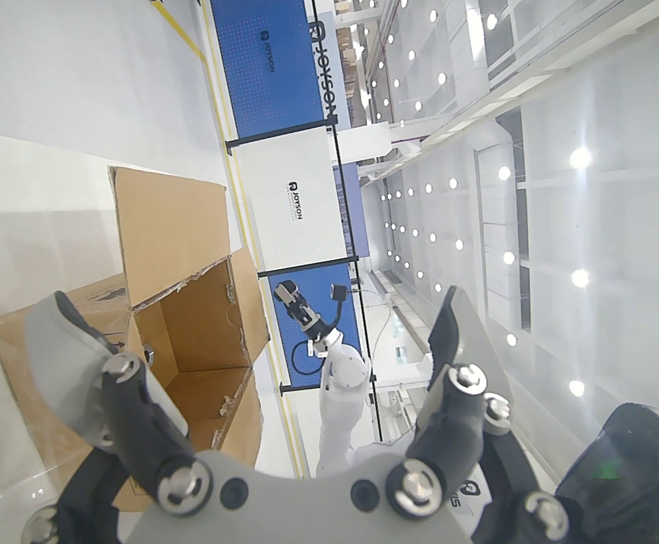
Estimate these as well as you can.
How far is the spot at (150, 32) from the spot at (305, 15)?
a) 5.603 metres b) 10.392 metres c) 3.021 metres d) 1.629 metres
d
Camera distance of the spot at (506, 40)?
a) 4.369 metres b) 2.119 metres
a
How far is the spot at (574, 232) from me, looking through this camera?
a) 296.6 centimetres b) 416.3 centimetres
b
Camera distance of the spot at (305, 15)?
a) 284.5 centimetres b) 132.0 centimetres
a
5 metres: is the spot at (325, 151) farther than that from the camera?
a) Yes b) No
b
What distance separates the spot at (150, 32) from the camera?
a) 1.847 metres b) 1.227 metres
a
